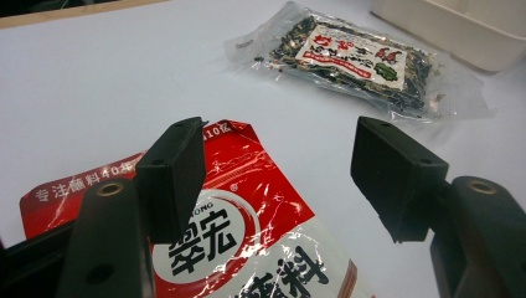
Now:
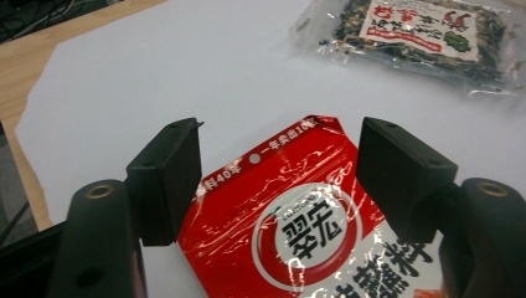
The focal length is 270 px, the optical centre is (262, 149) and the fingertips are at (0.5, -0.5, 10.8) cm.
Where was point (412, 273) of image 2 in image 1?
[303, 295]
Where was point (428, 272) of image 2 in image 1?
[320, 294]
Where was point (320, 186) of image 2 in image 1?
[223, 194]
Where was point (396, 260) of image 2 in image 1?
[288, 279]
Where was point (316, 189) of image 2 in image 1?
[218, 196]
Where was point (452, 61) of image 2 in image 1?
[378, 87]
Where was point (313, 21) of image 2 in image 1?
[255, 42]
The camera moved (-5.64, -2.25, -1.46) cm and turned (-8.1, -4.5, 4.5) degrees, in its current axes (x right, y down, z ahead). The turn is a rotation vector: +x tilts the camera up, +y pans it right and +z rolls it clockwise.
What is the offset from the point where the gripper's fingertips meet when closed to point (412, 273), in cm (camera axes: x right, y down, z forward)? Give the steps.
In image 1: (303, 295)
Lens distortion: small
With the camera's turn undone = (303, 295) rotated by (8.1, 4.5, -4.5) degrees = (331, 247)
Shift in x = 331 - 412 = -81 px
Pixels from centre = 331 - 262 = 69 px
Depth = (focal length * move right - pixels from centre * move ahead) / shift = (270 * (-5.64) - 69 * (-1.46)) / (-81) = (-1522.8 - (-100.74)) / (-81) = -1422.06 / (-81) = 17.6 cm
Right of the camera = (x - centre x) * depth / focal length = (412 - 262) * 17.6 / 270 = 9.8 cm
Down from the camera = (y - centre y) * depth / focal length = (273 - 149) * 17.6 / 270 = 8.1 cm
Offset = (right, down, depth) - fingertips = (9.8, 8.1, 17.6) - (0.5, -0.5, 10.8) = (9.3, 8.6, 6.8) cm
Would the fingertips close on that exact spot? no
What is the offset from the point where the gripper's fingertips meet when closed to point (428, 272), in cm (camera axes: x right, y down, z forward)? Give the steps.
In image 1: (320, 294)
Lens distortion: small
With the camera's turn undone = (320, 294) rotated by (8.1, 4.5, -4.5) degrees = (348, 245)
Shift in x = 348 - 428 = -80 px
Pixels from centre = 348 - 262 = 86 px
Depth = (focal length * move right - pixels from centre * move ahead) / shift = (270 * (-5.64) - 86 * (-1.46)) / (-80) = (-1522.8 - (-125.56)) / (-80) = -1397.24 / (-80) = 17.5 cm
Right of the camera = (x - centre x) * depth / focal length = (428 - 262) * 17.5 / 270 = 10.8 cm
Down from the camera = (y - centre y) * depth / focal length = (272 - 149) * 17.5 / 270 = 8.0 cm
Offset = (right, down, depth) - fingertips = (10.8, 8.0, 17.5) - (0.5, -0.5, 10.8) = (10.3, 8.5, 6.7) cm
Would the fingertips close on that exact spot? no
